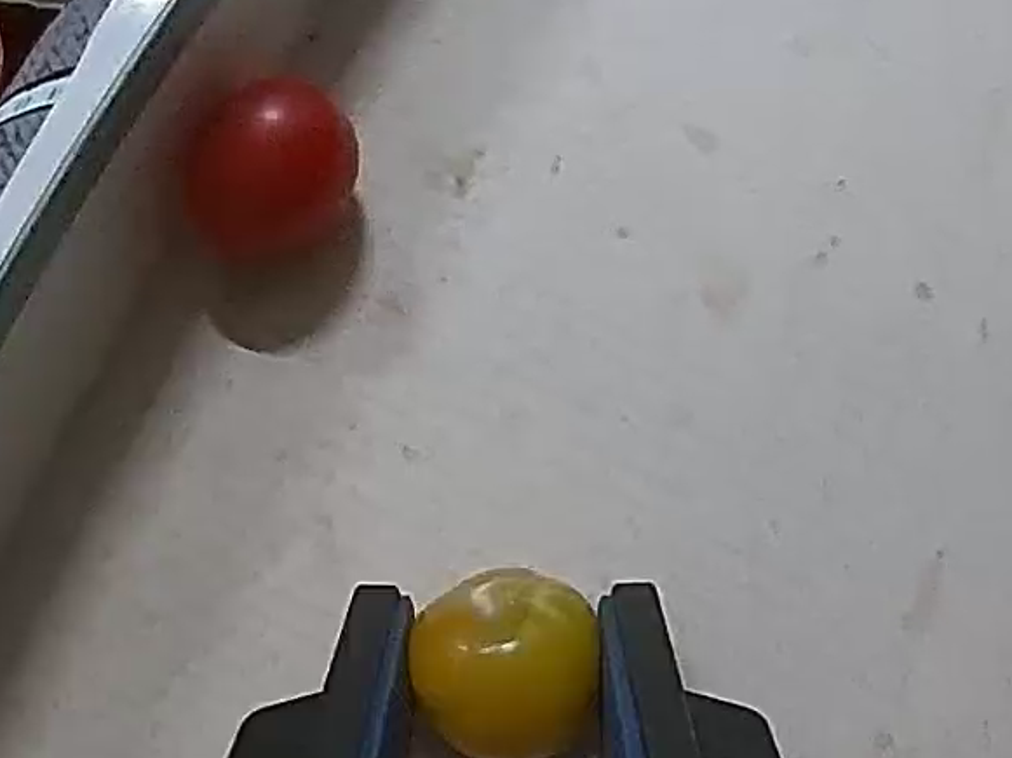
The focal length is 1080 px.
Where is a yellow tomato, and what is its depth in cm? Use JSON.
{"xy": [504, 649], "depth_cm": 10.8}
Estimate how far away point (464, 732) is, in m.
0.11
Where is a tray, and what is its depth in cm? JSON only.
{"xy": [784, 60], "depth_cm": 15.1}
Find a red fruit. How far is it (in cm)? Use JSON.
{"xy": [272, 162], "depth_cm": 12.8}
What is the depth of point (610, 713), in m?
0.11
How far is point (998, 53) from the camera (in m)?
0.15
